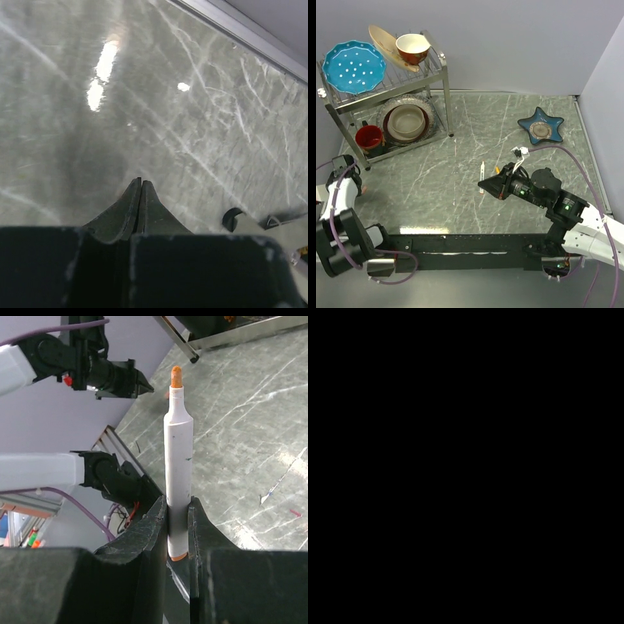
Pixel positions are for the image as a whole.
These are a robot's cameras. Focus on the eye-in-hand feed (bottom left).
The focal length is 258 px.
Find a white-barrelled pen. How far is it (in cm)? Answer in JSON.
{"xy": [177, 447], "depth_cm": 11.3}
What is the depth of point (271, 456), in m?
0.393
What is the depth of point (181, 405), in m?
0.106
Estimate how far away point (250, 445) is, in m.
0.424
